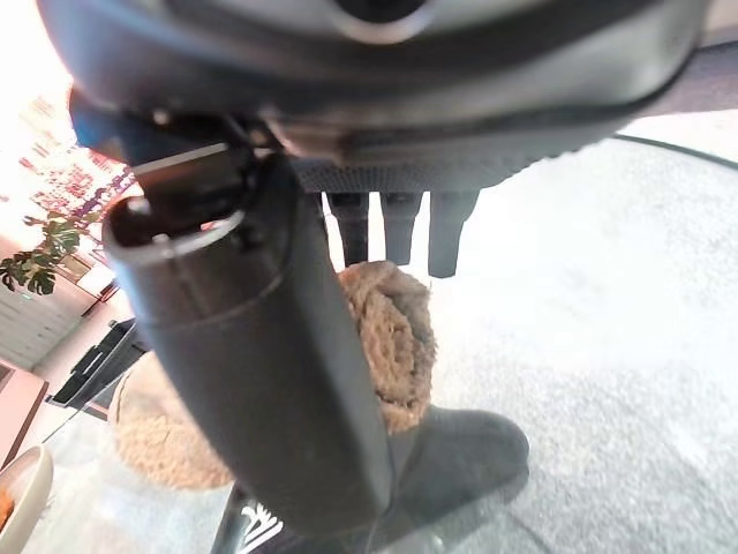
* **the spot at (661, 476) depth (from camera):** 330 mm
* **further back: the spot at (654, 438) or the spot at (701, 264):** the spot at (701, 264)
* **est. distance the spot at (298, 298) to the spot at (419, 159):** 33 mm
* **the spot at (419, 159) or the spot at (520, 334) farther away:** the spot at (520, 334)
